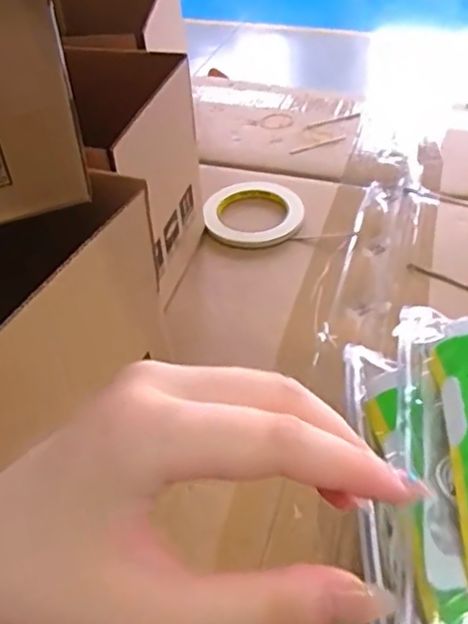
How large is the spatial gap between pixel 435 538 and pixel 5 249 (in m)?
0.292

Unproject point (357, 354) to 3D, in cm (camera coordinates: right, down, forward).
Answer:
(9.4, 3.0, 47.5)

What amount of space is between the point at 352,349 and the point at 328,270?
0.151 meters

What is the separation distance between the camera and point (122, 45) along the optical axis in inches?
21.59

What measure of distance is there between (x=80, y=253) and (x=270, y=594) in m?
0.203

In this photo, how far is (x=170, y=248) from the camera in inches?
22.23

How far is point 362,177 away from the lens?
725 mm

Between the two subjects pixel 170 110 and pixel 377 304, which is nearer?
pixel 170 110

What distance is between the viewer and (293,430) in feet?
0.596

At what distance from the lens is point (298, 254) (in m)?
0.633

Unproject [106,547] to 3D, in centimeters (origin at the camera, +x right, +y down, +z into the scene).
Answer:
(-3.5, 6.3, 18.3)

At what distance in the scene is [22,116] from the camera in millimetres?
308

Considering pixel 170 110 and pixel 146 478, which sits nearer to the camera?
pixel 146 478

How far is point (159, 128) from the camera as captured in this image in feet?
1.602

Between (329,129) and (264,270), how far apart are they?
0.966ft

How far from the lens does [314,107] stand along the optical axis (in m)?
0.875

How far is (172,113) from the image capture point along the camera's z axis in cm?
51.1

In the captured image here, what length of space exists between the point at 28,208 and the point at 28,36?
0.323ft

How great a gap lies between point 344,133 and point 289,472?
0.691 metres

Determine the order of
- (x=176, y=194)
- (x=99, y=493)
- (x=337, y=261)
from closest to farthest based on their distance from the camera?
(x=99, y=493), (x=176, y=194), (x=337, y=261)

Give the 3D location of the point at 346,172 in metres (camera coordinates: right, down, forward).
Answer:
(0.137, -0.172, 0.731)

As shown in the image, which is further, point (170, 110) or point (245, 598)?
point (170, 110)

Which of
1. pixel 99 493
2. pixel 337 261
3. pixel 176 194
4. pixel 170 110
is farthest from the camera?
pixel 337 261
